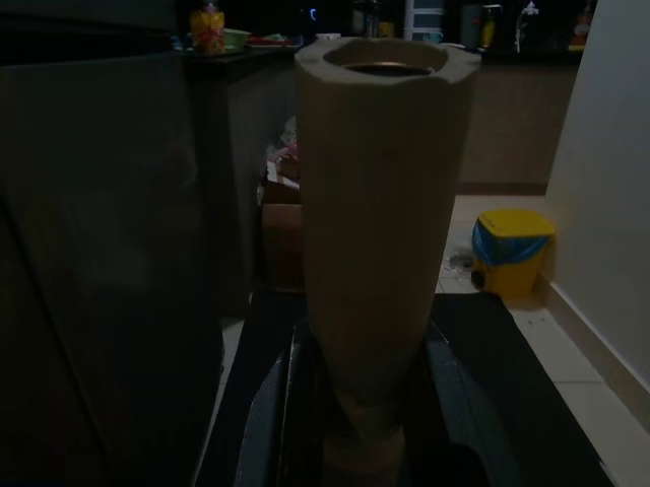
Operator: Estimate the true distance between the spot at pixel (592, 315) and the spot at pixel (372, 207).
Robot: 1168 mm
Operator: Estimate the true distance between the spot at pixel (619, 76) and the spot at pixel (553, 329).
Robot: 639 mm
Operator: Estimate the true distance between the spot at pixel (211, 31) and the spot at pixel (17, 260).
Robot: 1265 mm
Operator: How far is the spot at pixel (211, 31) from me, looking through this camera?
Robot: 1408 mm
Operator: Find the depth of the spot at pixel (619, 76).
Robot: 930 mm
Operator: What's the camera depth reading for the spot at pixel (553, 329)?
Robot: 1120 mm
